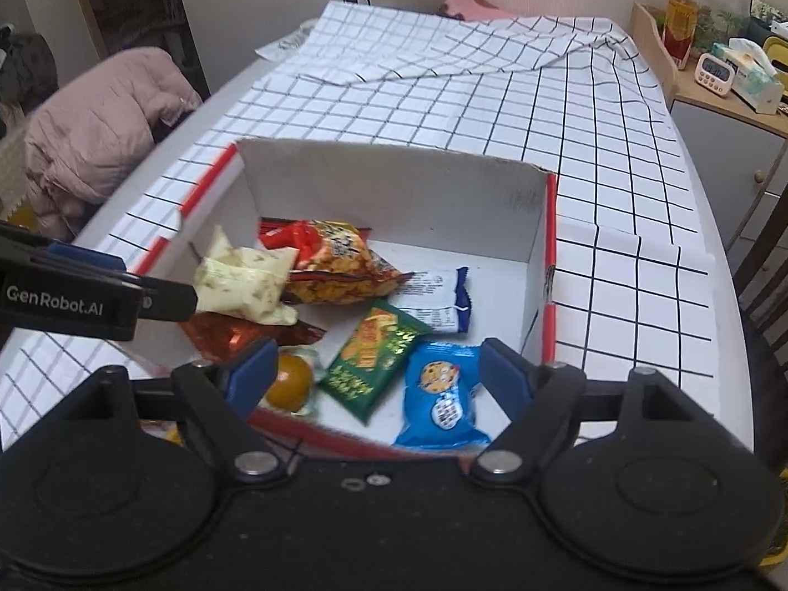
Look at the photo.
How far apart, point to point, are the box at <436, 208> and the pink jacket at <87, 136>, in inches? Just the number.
37.6
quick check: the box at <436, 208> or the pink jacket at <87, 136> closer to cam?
box
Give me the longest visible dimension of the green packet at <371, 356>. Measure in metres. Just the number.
0.085
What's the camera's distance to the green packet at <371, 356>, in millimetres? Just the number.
300
